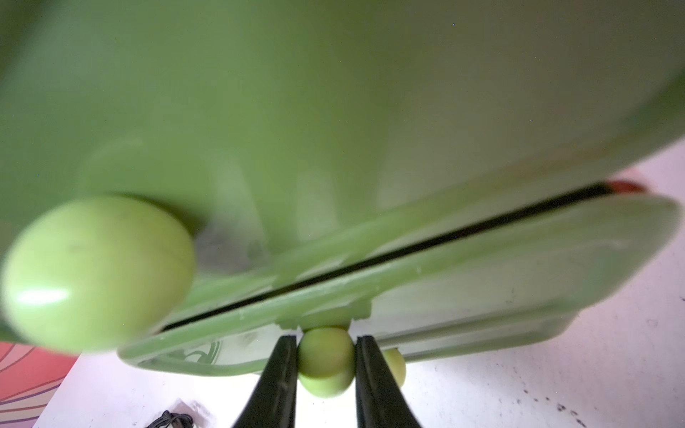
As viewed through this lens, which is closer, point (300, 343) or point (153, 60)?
point (153, 60)

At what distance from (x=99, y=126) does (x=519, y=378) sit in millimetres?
215

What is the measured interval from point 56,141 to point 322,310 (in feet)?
0.23

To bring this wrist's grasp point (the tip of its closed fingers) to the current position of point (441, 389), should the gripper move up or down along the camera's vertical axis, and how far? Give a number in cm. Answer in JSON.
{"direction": "down", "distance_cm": 6.0}

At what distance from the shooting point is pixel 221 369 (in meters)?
0.13

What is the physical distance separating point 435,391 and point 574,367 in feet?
0.26

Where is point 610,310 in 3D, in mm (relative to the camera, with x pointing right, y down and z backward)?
(165, 53, -141)

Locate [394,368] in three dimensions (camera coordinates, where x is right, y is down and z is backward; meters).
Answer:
(0.034, 0.077, -0.128)

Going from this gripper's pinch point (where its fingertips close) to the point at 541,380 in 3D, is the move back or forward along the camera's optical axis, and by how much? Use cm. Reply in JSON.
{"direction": "forward", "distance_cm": 4.5}

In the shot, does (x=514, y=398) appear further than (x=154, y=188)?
Yes

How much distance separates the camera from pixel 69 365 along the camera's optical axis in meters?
0.46

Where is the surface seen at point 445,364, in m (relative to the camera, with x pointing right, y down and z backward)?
(0.080, 0.099, -0.167)

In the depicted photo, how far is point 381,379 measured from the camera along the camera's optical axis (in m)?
0.07

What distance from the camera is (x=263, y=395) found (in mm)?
65

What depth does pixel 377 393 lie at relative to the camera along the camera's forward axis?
0.213ft

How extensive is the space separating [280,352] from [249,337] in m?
0.02

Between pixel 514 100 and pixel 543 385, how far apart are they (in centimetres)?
17.5

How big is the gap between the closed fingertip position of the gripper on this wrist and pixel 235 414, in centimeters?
20.4

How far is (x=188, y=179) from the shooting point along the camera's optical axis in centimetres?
4.6

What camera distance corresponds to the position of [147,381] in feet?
1.02

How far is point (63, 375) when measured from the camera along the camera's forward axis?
459mm

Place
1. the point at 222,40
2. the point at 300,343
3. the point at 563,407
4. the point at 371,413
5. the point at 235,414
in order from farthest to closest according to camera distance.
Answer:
1. the point at 235,414
2. the point at 563,407
3. the point at 300,343
4. the point at 371,413
5. the point at 222,40

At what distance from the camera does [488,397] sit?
0.15 metres

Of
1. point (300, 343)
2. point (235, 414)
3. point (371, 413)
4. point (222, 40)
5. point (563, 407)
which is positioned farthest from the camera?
point (235, 414)

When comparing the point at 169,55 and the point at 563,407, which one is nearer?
the point at 169,55

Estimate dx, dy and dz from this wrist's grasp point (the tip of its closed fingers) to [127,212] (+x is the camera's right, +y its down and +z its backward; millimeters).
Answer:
(-34, -51, 56)
